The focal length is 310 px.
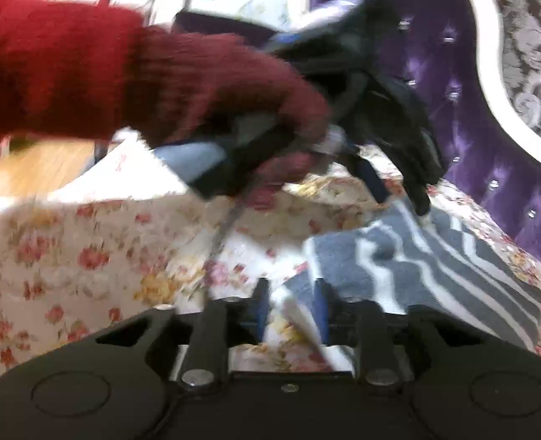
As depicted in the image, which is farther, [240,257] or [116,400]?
[240,257]

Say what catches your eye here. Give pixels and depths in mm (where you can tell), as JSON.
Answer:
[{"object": "floral bedspread", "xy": [58, 241], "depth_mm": 190}, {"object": "red sleeve", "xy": [79, 78]}]

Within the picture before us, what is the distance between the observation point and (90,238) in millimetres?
202

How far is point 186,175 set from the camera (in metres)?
0.150

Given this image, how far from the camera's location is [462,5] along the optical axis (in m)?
0.432

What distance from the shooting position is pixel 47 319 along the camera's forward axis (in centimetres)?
14.1

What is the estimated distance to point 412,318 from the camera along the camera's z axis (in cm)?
7.9

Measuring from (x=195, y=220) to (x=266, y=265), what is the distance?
69 millimetres

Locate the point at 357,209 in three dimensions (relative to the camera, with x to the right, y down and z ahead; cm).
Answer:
(9.3, -1.1, 32.7)

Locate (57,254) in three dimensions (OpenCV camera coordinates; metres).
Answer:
(-0.150, 0.024, 0.182)

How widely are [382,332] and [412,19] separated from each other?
0.653 m

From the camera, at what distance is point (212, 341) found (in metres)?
0.072

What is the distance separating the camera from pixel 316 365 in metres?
0.153

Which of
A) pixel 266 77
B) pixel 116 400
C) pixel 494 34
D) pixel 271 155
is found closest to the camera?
pixel 116 400

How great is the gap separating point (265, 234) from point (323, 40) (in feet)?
0.503

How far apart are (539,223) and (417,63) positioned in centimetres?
37.7

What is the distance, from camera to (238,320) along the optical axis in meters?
0.093

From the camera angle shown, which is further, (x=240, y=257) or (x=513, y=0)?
(x=513, y=0)
